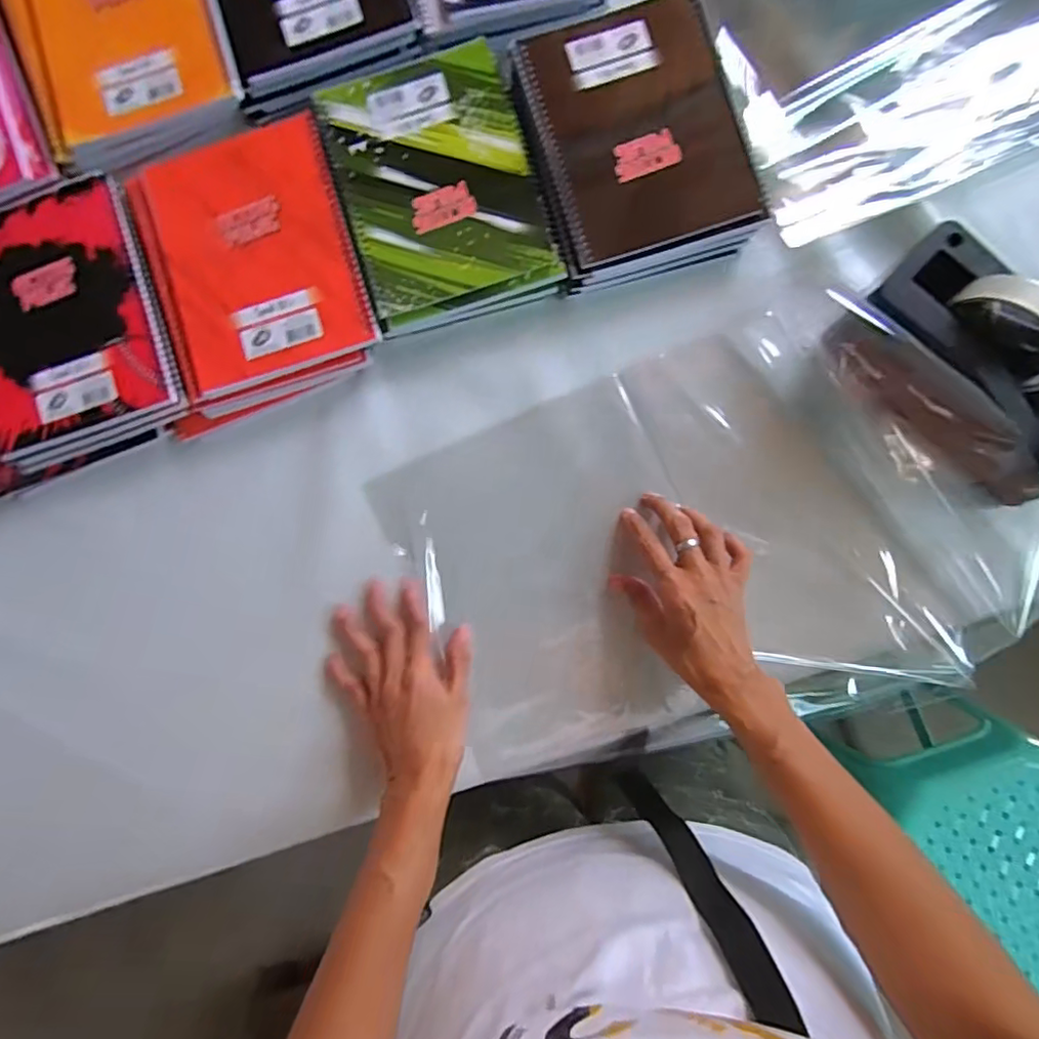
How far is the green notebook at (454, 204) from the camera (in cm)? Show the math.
Edge pixels: (401, 64), (481, 313)
True size ≈ 21.2 cm
Apparent size = sqrt((481 - 401)^2 + (313 - 64)^2) = 262 px
Focal length ≈ 590 px
Distance from the camera = focal length * true size / apparent size = 590 * 21.2 / 262 = 47.7 cm
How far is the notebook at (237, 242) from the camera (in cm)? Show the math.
Edge pixels: (214, 142), (289, 375)
True size ≈ 19.7 cm
Apparent size = sqrt((289 - 214)^2 + (375 - 142)^2) = 245 px
Distance from the camera = focal length * true size / apparent size = 590 * 19.7 / 245 = 47.4 cm
